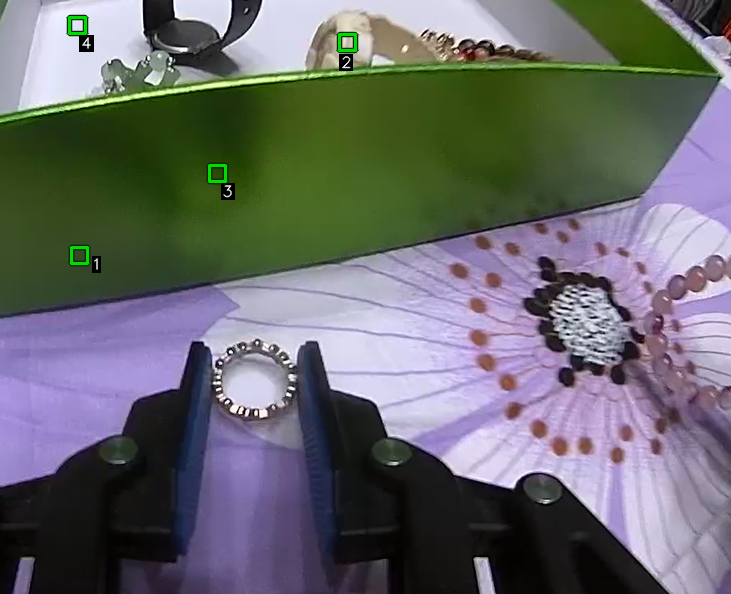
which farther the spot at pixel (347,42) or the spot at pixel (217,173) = spot at pixel (347,42)
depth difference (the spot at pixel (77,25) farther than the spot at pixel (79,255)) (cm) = 8
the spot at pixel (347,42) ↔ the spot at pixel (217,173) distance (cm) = 9
